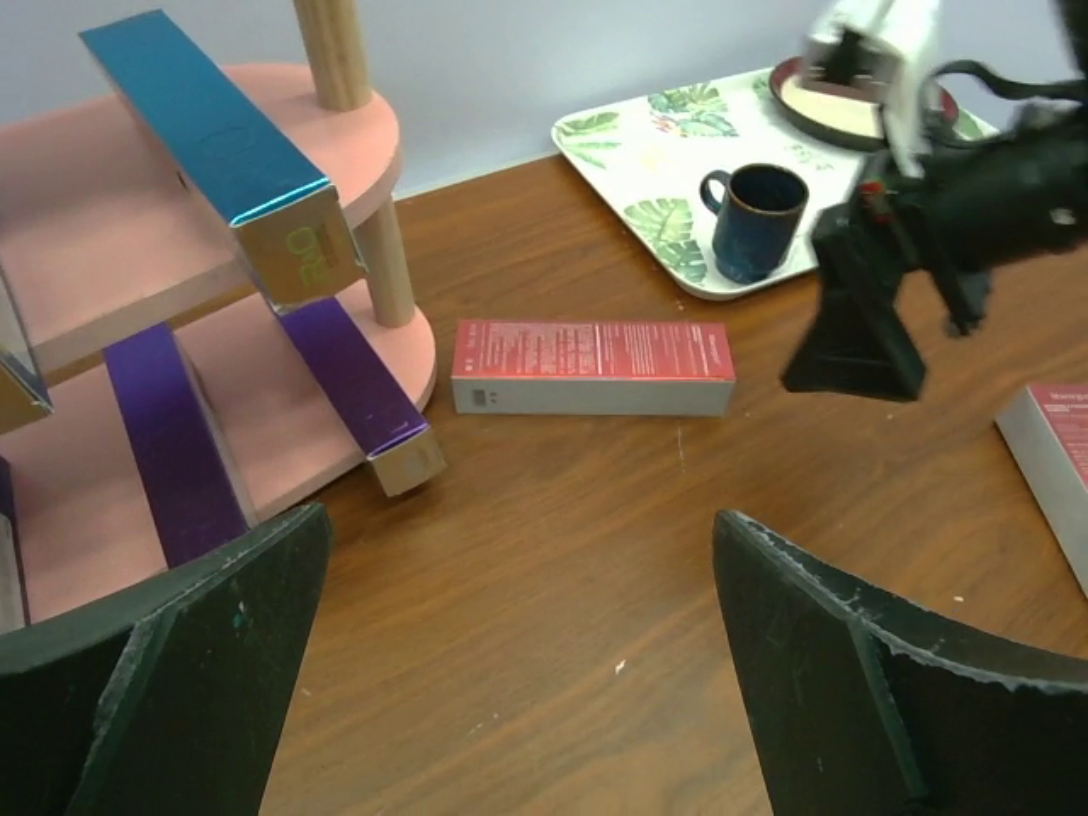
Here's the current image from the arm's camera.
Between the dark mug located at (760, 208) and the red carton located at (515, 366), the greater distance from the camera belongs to the dark mug.
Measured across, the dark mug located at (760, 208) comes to 71 millimeters.
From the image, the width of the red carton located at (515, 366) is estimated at 66 millimeters.
